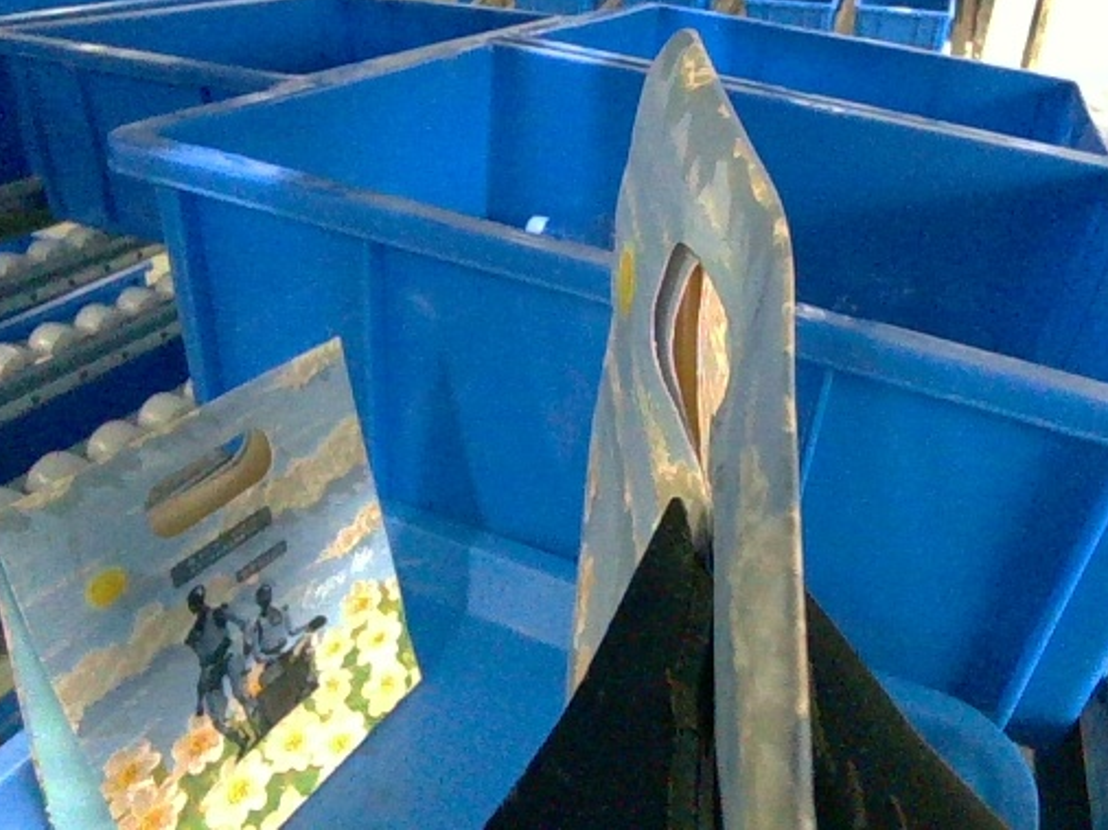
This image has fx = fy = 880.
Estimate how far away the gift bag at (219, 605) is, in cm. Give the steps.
True size: about 13.1 cm
Edges: (11, 658), (393, 562)
Size in pixels = sqrt((393 - 11)^2 + (658 - 562)^2) = 394 px
Distance from the camera = focal length * true size / size in pixels = 880 * 13.1 / 394 = 29.3 cm
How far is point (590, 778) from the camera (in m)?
0.061
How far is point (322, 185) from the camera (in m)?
0.357
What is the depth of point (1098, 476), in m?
0.290
